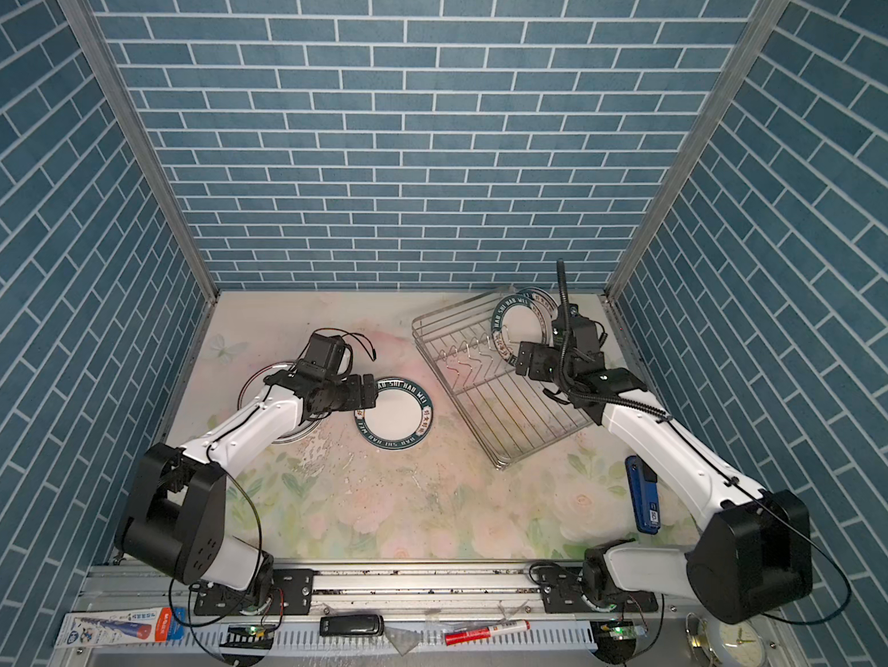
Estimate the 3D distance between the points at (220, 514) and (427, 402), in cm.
58.3
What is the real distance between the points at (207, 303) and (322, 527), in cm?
77.0
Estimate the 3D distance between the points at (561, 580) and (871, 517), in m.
0.45
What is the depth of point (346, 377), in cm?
78.8
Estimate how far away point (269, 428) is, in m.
0.56
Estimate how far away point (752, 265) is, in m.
0.78
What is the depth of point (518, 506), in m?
0.86
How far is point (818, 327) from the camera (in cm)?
66.4
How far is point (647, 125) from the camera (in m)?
0.91
